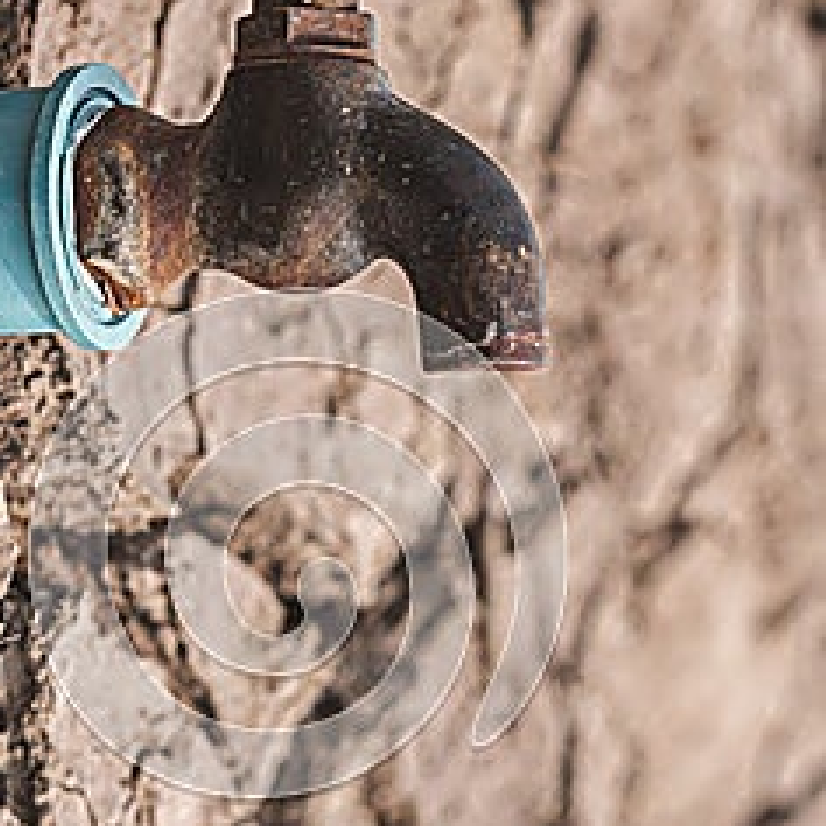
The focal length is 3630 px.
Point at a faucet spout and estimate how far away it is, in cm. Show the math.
Pixel: (456, 243)
Edges: (390, 96), (516, 369)
Span in pixels = √((516 − 390)² + (369 − 96)²) = 301 px
Actual span ≈ 4.2 cm
Distance from the camera = focal length × actual span ÷ span in pixels = 3630 × 4.2 ÷ 301 = 50.7 cm
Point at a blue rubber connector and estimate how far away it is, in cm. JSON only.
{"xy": [1, 215], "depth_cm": 52.0}
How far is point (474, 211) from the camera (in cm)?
50.1
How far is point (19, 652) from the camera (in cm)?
58.2
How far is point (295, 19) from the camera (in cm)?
50.8
